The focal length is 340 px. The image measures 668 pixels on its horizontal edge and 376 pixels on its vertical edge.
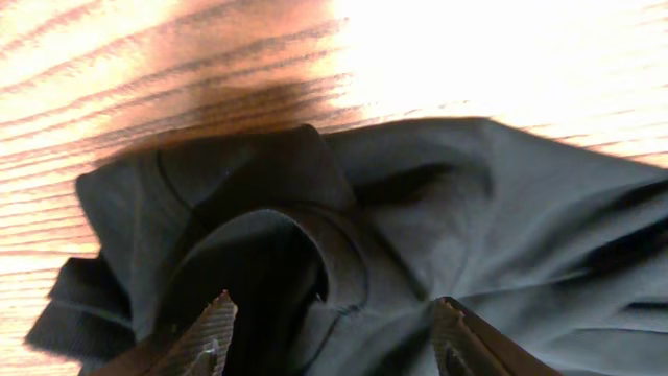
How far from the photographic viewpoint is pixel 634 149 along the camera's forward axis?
15.0cm

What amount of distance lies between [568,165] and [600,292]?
2.78 inches

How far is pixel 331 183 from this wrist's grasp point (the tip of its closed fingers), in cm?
5.4

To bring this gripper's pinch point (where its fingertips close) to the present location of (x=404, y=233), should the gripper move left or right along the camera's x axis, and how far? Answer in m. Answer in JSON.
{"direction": "right", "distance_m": 0.029}

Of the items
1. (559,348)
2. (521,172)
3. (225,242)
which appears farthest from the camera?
(559,348)

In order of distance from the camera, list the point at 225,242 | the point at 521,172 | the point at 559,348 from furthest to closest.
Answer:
the point at 559,348
the point at 521,172
the point at 225,242

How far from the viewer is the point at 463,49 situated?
0.130 m

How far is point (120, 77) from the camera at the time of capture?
5.16 inches

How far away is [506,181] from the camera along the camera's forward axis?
150mm

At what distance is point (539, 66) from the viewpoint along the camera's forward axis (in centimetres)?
13.3

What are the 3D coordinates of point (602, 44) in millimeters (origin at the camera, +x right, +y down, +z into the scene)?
(104, -56, 131)

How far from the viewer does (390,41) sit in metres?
0.128

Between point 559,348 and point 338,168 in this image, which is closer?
point 338,168

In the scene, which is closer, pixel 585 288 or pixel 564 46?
pixel 564 46

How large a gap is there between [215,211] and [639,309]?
218 mm

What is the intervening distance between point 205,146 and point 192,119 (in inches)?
0.56

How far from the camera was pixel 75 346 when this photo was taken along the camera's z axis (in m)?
0.154

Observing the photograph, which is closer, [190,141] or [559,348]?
[190,141]

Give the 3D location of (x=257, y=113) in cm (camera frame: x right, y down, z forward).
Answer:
(-3.2, -3.1, 13.9)

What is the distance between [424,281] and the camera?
13.9 centimetres

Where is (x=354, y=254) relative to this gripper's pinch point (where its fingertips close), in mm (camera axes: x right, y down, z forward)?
(8, -10, 30)

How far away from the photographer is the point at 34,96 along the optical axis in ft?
0.437

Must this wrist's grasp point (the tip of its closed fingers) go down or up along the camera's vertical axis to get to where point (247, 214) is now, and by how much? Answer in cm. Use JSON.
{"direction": "up", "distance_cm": 2.4}

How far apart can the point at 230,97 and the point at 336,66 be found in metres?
0.044

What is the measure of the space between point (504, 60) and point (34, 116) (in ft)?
0.623

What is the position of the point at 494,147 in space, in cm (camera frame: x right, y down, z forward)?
(6.8, -1.8, 14.4)

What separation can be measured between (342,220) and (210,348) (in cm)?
6.6
